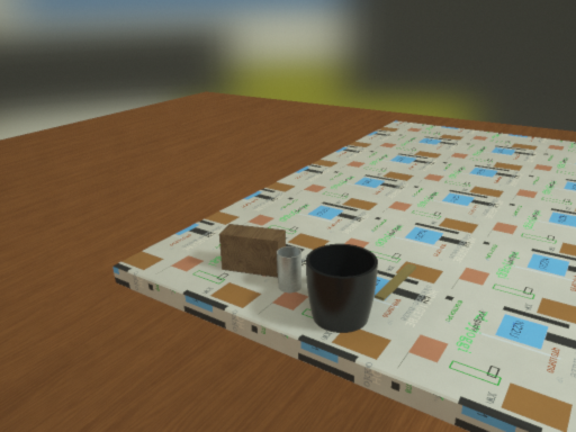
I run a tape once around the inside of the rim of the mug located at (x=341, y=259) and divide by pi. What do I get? Approximately 7 centimeters
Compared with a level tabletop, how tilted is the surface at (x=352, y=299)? Approximately 86°
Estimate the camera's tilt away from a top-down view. Approximately 66°
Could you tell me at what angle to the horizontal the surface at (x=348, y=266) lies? Approximately 86°
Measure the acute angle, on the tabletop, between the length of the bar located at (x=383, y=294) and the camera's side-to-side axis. Approximately 54°
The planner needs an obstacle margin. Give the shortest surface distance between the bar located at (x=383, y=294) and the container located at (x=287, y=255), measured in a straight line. Approximately 9 centimeters
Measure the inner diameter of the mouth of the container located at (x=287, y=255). Approximately 3 centimeters
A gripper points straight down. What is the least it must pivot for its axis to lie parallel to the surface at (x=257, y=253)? Approximately 0°
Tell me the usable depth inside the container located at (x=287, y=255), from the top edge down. Approximately 5 centimeters
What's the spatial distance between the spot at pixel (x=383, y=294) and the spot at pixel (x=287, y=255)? Approximately 13 centimeters
